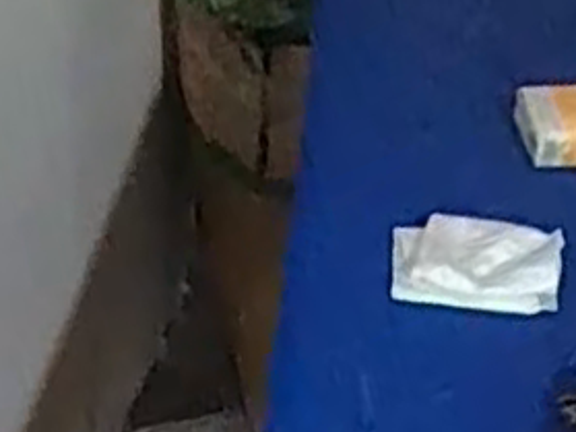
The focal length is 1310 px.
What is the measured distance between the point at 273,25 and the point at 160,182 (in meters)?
0.304

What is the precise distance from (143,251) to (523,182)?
88.3cm

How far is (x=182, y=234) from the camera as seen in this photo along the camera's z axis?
5.075ft

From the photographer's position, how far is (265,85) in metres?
1.336

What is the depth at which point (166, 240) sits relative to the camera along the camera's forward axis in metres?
1.557

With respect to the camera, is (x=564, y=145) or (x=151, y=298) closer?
(x=564, y=145)

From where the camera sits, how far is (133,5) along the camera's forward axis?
118.3 centimetres

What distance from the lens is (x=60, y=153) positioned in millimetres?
1014

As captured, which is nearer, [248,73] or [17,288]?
[17,288]

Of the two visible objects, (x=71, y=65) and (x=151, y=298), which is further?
(x=151, y=298)

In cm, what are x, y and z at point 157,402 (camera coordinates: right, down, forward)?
(-16.4, 23.4, 166.5)

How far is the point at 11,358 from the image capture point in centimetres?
98.1

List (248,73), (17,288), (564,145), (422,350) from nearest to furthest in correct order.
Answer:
1. (422,350)
2. (564,145)
3. (17,288)
4. (248,73)

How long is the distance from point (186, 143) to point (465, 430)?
91.4cm

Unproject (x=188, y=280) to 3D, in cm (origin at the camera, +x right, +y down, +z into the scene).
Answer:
(-12.0, 7.7, 158.5)

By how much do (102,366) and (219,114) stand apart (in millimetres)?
444

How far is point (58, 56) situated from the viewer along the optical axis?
0.990 metres

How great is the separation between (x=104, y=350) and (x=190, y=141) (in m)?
0.345

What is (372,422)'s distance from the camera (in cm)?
57.1

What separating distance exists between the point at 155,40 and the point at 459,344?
69.3 cm

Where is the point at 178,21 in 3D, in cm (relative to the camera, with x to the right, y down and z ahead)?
(-11.5, -20.3, 136.1)

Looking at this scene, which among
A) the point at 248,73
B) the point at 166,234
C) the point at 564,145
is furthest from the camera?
the point at 166,234

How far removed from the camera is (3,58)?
2.839ft
